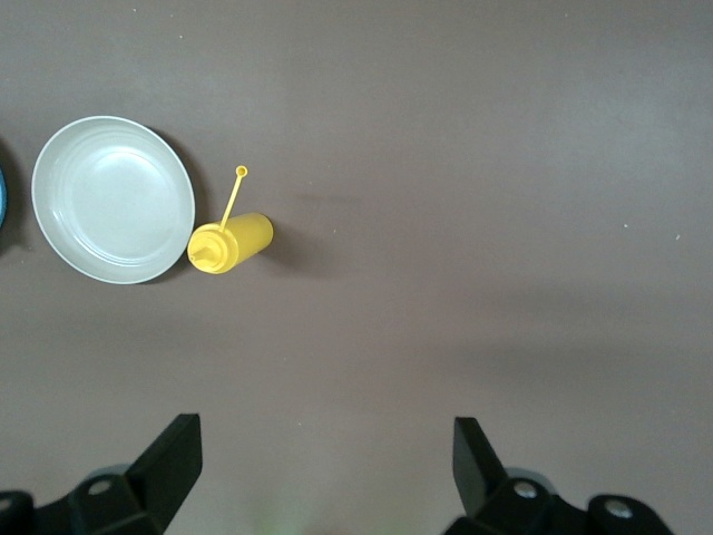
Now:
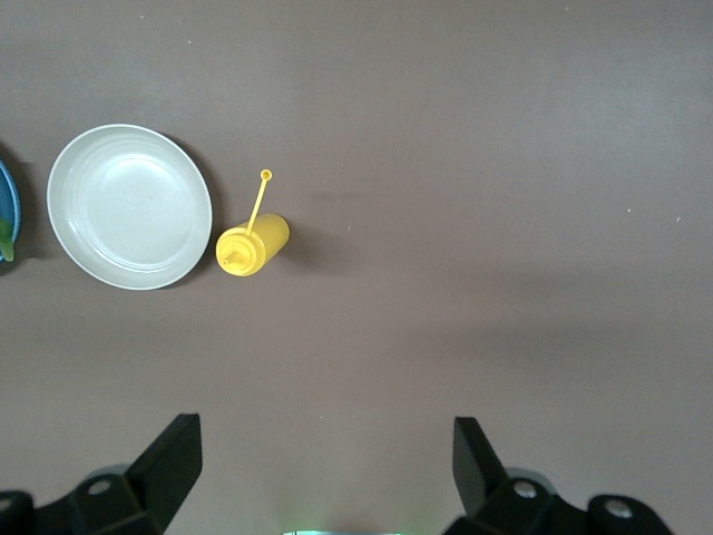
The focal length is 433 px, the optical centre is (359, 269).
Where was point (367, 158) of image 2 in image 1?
[355, 161]
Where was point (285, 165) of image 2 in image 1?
[272, 164]
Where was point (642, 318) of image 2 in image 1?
[636, 338]
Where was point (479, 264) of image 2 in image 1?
[467, 274]
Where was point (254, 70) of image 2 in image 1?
[244, 67]
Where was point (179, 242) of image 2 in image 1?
[162, 237]
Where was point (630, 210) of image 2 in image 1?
[626, 225]
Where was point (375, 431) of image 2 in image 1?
[355, 442]
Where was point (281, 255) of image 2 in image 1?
[263, 255]
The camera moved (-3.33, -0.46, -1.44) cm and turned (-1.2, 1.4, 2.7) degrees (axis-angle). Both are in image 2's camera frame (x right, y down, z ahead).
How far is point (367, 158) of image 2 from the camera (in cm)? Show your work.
In image 1: (355, 161)
Lens distortion: small
With the camera's turn undone = (355, 161) rotated by (1.2, -1.4, -2.7) degrees = (339, 152)
Shift in x = 339 - 367 = -28 px
Pixels from centre = 339 - 359 = -20 px
Depth = (focal length * move right - pixels from centre * move ahead) / shift = (433 * (-3.33) - (-20) * (-1.44)) / (-28) = (-1441.89 - 28.8) / (-28) = -1470.69 / (-28) = 52.5 cm
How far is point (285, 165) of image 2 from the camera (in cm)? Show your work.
In image 1: (272, 164)
Lens distortion: small
With the camera's turn undone = (272, 164) rotated by (1.2, -1.4, -2.7) degrees = (255, 158)
Shift in x = 255 - 285 = -30 px
Pixels from centre = 255 - 359 = -104 px
Depth = (focal length * move right - pixels from centre * move ahead) / shift = (433 * (-3.33) - (-104) * (-1.44)) / (-30) = (-1441.89 - 149.76) / (-30) = -1591.65 / (-30) = 53.1 cm
